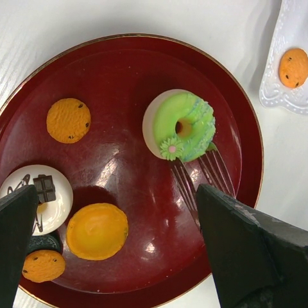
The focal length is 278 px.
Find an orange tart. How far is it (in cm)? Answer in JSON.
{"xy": [97, 231], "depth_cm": 27.4}
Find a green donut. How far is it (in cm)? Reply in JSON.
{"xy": [180, 125], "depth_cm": 26.0}
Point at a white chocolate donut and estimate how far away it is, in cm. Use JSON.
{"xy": [51, 189], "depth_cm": 24.7}
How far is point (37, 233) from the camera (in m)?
0.255
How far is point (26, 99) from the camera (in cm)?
24.8
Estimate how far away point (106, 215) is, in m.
0.273
